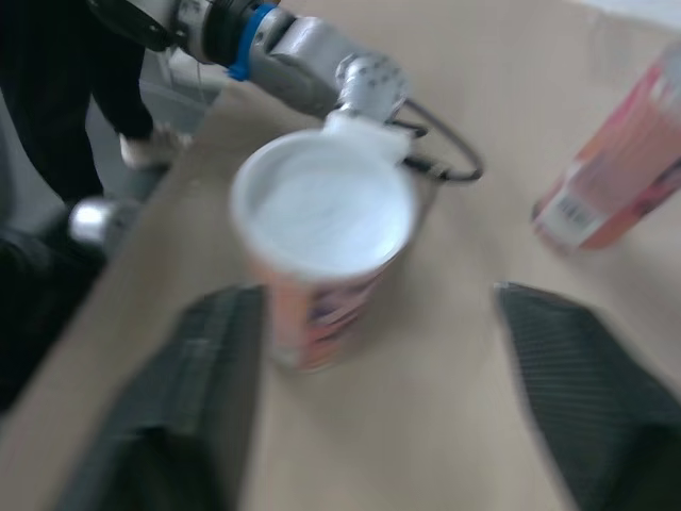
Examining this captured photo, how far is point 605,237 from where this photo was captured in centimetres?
31.7

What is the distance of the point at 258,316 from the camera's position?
0.09 metres

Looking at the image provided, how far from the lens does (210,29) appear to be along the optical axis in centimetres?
30.0

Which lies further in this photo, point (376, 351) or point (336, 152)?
point (376, 351)

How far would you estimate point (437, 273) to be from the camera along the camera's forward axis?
0.31 meters

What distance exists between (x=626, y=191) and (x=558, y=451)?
0.879ft

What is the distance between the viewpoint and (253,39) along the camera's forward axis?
0.30m

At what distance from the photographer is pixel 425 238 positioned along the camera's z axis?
1.045 ft

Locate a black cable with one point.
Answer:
(453, 170)

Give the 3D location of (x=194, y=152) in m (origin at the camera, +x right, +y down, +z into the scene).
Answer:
(-0.123, -0.086, 0.338)

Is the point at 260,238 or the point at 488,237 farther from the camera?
the point at 488,237

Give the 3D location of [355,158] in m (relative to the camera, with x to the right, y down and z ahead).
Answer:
(0.005, -0.039, 0.163)

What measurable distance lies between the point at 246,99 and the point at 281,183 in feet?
0.83

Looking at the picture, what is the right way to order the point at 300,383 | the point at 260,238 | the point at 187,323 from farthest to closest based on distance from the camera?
the point at 300,383 → the point at 260,238 → the point at 187,323

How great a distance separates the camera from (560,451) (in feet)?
0.24

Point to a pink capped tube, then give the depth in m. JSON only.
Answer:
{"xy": [319, 277], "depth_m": 0.141}

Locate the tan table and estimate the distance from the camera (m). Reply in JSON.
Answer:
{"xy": [446, 362], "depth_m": 0.272}

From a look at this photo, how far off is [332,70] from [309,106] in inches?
1.32

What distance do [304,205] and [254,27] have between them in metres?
0.21

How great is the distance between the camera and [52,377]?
9.68 inches
